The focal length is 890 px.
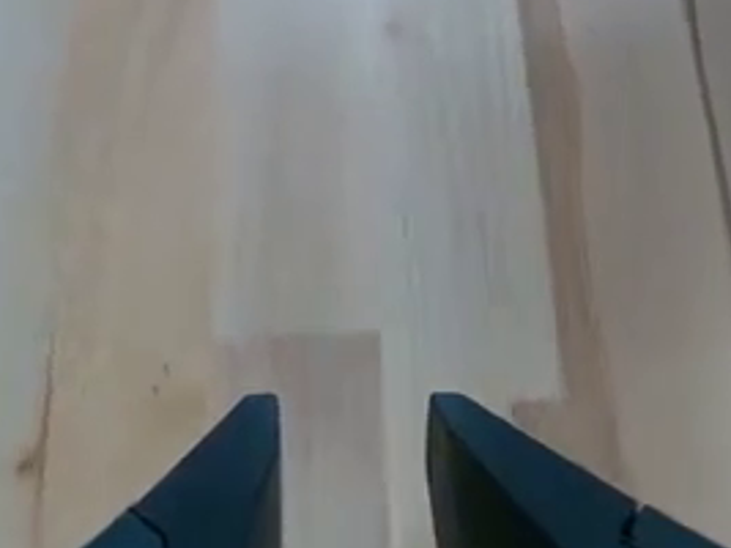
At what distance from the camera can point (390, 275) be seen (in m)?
0.232

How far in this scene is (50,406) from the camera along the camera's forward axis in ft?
0.751

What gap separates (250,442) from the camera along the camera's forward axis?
8.8 centimetres

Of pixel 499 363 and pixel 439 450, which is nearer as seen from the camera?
pixel 439 450

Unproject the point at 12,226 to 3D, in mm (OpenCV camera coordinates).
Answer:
(-100, -14, 246)

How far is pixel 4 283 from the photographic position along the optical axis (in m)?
0.241

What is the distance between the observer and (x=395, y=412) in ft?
0.726

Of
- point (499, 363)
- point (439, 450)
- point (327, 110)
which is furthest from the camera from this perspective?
point (327, 110)

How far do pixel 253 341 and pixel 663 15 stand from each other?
0.461ft

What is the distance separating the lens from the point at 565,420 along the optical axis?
0.713ft

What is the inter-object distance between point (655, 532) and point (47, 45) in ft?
0.796

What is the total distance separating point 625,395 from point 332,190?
3.56 inches

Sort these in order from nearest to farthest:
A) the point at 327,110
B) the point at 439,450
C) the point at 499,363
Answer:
the point at 439,450, the point at 499,363, the point at 327,110

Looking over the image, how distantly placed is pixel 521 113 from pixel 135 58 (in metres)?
0.112

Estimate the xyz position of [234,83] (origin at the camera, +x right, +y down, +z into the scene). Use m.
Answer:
(-0.038, -0.054, 0.254)

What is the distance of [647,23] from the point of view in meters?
0.247

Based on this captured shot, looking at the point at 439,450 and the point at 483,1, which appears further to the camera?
the point at 483,1

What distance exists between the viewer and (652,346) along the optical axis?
221mm

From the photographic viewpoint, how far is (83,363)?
0.232m

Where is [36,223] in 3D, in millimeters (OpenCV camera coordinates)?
(-93, -14, 246)

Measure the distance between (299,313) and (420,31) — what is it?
87 millimetres

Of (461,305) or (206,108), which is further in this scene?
(206,108)

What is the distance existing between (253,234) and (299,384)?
0.043m
